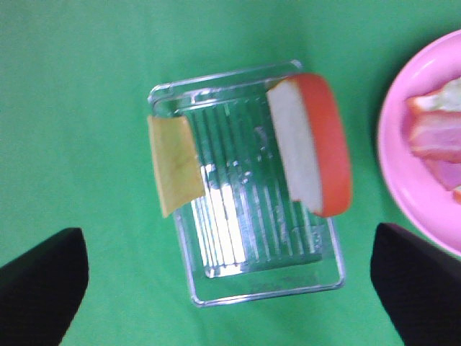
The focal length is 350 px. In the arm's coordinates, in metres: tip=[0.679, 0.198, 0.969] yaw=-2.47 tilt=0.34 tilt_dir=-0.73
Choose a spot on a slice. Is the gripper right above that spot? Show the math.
Slice: pixel (311, 140)
Going straight down, the gripper lands at: (237, 182)
Error right in the image ≈ 0.046 m
Error up in the image ≈ 0.040 m
Image right, in the arm's axes = (cos(yaw), sin(yaw)) = (cos(-2.47), sin(-2.47)) = (-0.783, -0.622)
Image up, in the arm's axes = (-sin(yaw), cos(yaw)) = (0.622, -0.783)
Move = error right · image right + error up · image up = 0.046 · (-0.783, -0.622) + 0.040 · (0.622, -0.783) = (-0.011, -0.060) m
Goal = tip + move = (0.679, 0.198) + (-0.011, -0.060) = (0.668, 0.138) m
Length of the move = √((-0.011)² + (-0.060)²) = 0.061 m
Lined up (within 0.02 m)? 0.061 ≥ 0.02, so no
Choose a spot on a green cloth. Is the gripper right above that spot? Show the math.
Green cloth: pixel (82, 63)
Going straight down, the gripper lands at: (237, 182)
Error right in the image ≈ -0.161 m
Error up in the image ≈ 0.116 m
Image right, in the arm's axes = (cos(yaw), sin(yaw)) = (cos(-2.47), sin(-2.47)) = (-0.783, -0.622)
Image up, in the arm's axes = (-sin(yaw), cos(yaw)) = (0.622, -0.783)
Move = error right · image right + error up · image up = -0.161 · (-0.783, -0.622) + 0.116 · (0.622, -0.783) = (0.198, 0.009) m
Goal = tip + move = (0.679, 0.198) + (0.198, 0.009) = (0.877, 0.207) m
Length of the move = √(0.198² + 0.009²) = 0.198 m
Lined up (within 0.02 m)? 0.198 ≥ 0.02, so no
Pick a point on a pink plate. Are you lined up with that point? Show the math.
Pink plate: pixel (429, 205)
Going straight down, the gripper lands at: (237, 182)
Error right in the image ≈ 0.177 m
Error up in the image ≈ -0.015 m
Image right, in the arm's axes = (cos(yaw), sin(yaw)) = (cos(-2.47), sin(-2.47)) = (-0.783, -0.622)
Image up, in the arm's axes = (-sin(yaw), cos(yaw)) = (0.622, -0.783)
Move = error right · image right + error up · image up = 0.177 · (-0.783, -0.622) + (-0.015) · (0.622, -0.783) = (-0.148, -0.098) m
Goal = tip + move = (0.679, 0.198) + (-0.148, -0.098) = (0.531, 0.100) m
Length of the move = √((-0.148)² + (-0.098)²) = 0.178 m
Lined up (within 0.02 m)? 0.178 ≥ 0.02, so no
